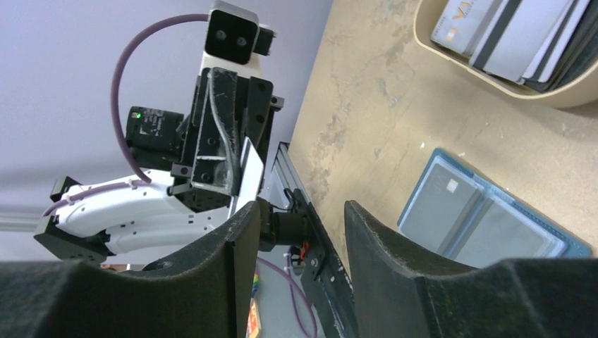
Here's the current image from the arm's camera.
Can you tell me the distance from the gripper's fingers to the tan tray near (578, 93)?
(A) 187 mm
(B) 124 mm
Answer: A
